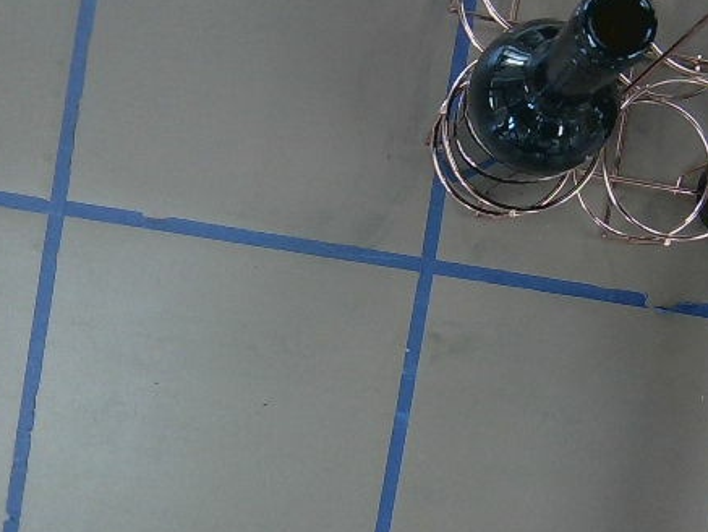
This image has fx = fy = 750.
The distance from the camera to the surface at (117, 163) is 508 mm.
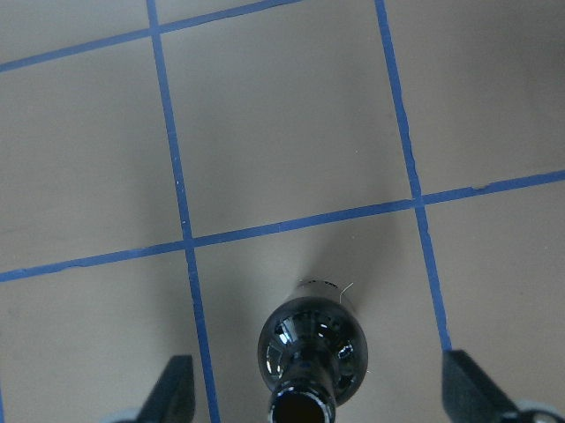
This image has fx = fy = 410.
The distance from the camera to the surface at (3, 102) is 467 mm.
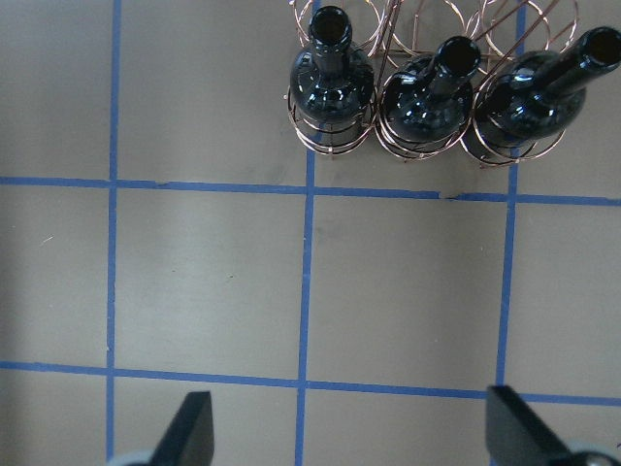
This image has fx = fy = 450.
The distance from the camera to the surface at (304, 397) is 559 mm.
